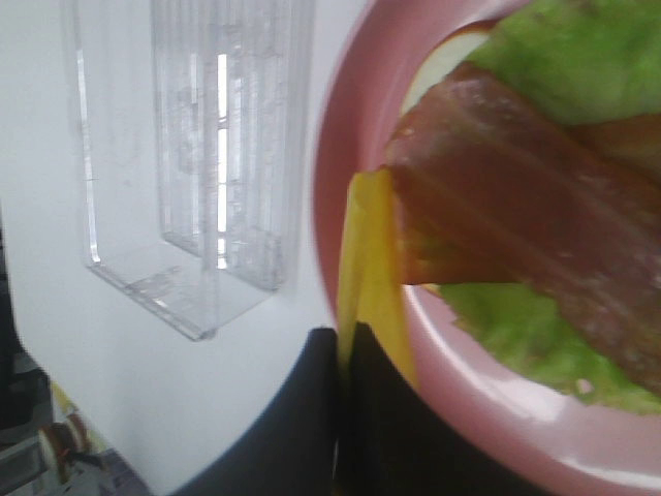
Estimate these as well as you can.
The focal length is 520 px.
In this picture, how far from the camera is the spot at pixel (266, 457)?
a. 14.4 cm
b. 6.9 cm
b
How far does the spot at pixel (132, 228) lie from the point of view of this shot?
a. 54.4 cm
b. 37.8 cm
b
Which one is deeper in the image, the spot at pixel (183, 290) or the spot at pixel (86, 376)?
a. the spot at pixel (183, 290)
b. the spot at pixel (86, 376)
b
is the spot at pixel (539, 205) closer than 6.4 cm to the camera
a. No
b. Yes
a
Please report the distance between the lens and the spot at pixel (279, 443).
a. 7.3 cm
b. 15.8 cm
a
